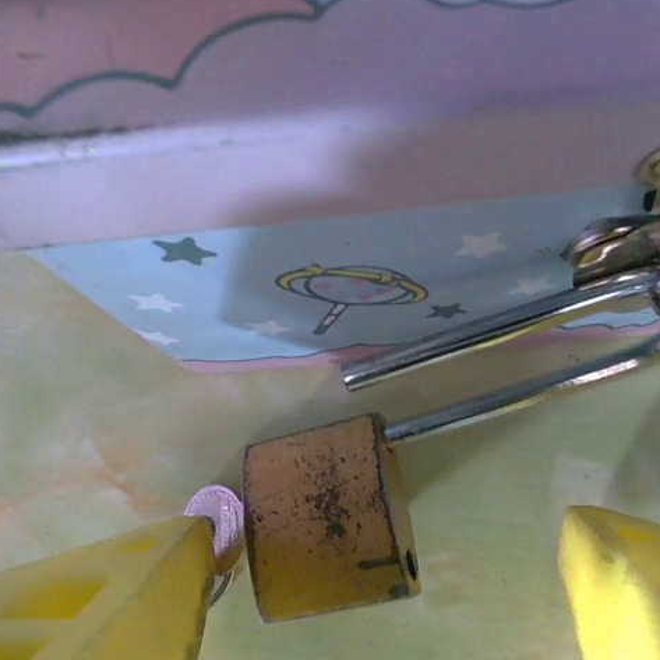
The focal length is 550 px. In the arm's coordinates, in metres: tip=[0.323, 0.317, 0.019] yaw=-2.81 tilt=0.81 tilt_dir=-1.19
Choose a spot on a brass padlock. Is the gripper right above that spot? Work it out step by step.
Brass padlock: pixel (325, 518)
Where the gripper would land: (386, 538)
Error right in the image ≈ -0.009 m
Error up in the image ≈ 0.003 m
Image right, in the arm's axes = (cos(yaw), sin(yaw)) = (cos(-2.81), sin(-2.81)) = (-0.946, -0.326)
Image up, in the arm's axes = (-sin(yaw), cos(yaw)) = (0.326, -0.946)
Move = error right × image right + error up × image up = -0.009 × (-0.946, -0.326) + 0.003 × (0.326, -0.946) = (0.009, 0.000) m
New position = tip + move = (0.323, 0.317) + (0.009, 0.000) = (0.332, 0.317) m
Length of the move = √(0.009² + 0.000²) = 0.009 m
Lined up (within 0.02 m)? 0.009 < 0.02, so yes
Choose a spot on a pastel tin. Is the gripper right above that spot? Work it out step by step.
Pastel tin: pixel (345, 74)
Where the gripper would land: (386, 538)
Error right in the image ≈ 0.001 m
Error up in the image ≈ 0.036 m
Image right, in the arm's axes = (cos(yaw), sin(yaw)) = (cos(-2.81), sin(-2.81)) = (-0.946, -0.326)
Image up, in the arm's axes = (-sin(yaw), cos(yaw)) = (0.326, -0.946)
Move = error right × image right + error up × image up = 0.001 × (-0.946, -0.326) + 0.036 × (0.326, -0.946) = (0.011, -0.034) m
New position = tip + move = (0.323, 0.317) + (0.011, -0.034) = (0.334, 0.283) m
Length of the move = √(0.011² + (-0.034)²) = 0.036 m
Lined up (within 0.02 m)? 0.036 ≥ 0.02, so no
